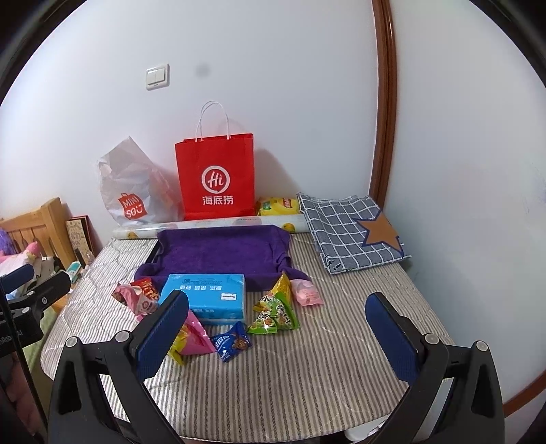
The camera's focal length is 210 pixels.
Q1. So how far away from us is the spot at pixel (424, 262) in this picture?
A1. I'd estimate 20.4 in.

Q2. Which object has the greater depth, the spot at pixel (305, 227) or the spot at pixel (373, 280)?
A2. I think the spot at pixel (305, 227).

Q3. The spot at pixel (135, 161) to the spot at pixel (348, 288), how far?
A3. Around 25.3 in.

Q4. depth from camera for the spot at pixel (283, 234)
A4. The camera is 22.4 in from the spot at pixel (283, 234).

